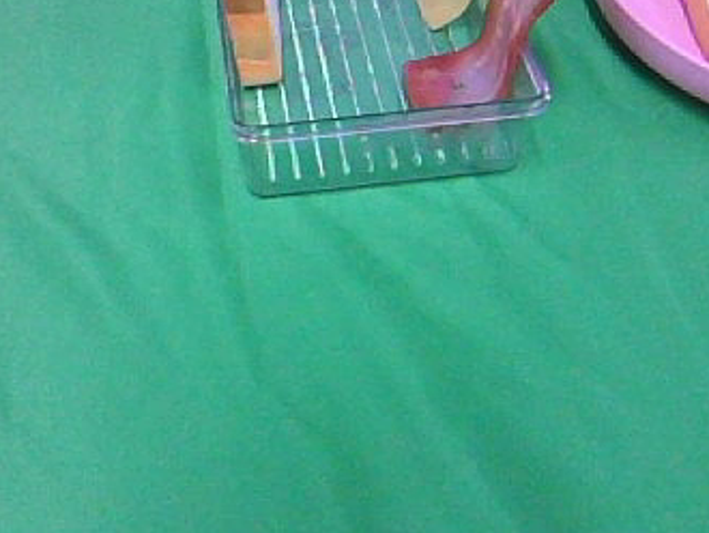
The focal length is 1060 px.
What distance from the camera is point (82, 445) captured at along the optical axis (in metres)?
0.393

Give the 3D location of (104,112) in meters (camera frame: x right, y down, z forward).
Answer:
(-0.117, -0.071, 0.487)

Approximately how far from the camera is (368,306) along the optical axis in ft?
1.419

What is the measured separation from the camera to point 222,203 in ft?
1.507

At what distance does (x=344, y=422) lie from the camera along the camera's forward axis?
0.403 meters

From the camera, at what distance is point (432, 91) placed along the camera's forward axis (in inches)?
19.42

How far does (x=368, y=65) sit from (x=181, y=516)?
0.774 feet

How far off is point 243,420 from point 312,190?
0.113 metres

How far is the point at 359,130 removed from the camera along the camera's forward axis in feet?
1.432

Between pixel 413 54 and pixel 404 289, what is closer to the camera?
pixel 404 289

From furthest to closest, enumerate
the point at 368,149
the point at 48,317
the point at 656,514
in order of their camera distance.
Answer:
the point at 368,149 > the point at 48,317 > the point at 656,514

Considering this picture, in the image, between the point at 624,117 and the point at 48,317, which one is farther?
the point at 624,117

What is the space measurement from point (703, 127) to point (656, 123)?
0.021 meters

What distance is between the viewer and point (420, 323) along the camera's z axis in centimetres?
42.9

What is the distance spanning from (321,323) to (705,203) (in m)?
0.180

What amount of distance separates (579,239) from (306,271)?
11.7 centimetres

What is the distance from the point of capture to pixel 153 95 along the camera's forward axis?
0.494 m

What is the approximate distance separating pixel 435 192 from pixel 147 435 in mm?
163

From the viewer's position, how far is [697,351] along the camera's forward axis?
428 millimetres

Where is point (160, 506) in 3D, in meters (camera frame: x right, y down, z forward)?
(-0.069, 0.084, 0.382)

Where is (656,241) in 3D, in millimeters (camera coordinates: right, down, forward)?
(128, -11, 458)

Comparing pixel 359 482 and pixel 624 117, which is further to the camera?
pixel 624 117

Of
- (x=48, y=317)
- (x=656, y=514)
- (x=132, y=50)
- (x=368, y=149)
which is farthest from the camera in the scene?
(x=132, y=50)
